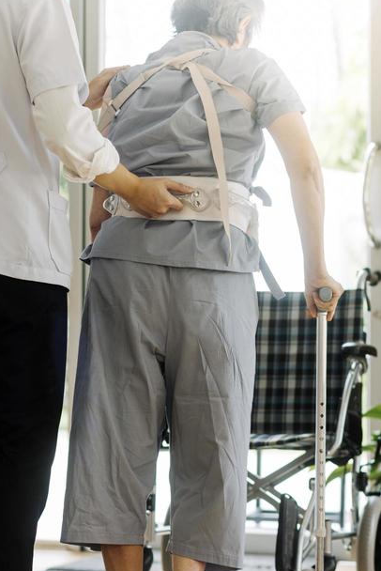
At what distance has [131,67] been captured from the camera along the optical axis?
4.38 meters

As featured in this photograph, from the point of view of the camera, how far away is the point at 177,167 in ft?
13.4

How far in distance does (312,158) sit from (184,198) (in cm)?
26

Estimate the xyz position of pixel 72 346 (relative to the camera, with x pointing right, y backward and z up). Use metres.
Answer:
(-0.44, -7.75, -0.22)

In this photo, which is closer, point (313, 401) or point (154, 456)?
point (154, 456)

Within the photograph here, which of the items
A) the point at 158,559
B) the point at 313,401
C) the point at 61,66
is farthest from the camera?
the point at 158,559

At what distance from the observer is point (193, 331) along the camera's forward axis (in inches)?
158

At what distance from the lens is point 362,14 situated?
298 inches

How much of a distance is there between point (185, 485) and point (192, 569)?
0.17 metres

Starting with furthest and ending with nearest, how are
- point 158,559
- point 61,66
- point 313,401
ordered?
point 158,559
point 313,401
point 61,66

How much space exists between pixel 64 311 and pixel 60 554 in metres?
3.54

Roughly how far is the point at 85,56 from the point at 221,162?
390cm

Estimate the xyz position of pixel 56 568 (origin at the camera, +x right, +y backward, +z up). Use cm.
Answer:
(-43, -677, -91)

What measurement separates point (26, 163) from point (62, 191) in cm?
429

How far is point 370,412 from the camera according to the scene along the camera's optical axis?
662 cm

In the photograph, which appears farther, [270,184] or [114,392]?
[270,184]

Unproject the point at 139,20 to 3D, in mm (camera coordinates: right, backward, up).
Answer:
(-192, -7868, 994)

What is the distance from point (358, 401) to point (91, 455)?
165cm

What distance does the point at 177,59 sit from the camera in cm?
411

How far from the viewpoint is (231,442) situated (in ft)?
13.2

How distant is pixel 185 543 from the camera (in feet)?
13.1

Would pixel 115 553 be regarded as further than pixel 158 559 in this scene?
No

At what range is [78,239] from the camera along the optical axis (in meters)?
7.82
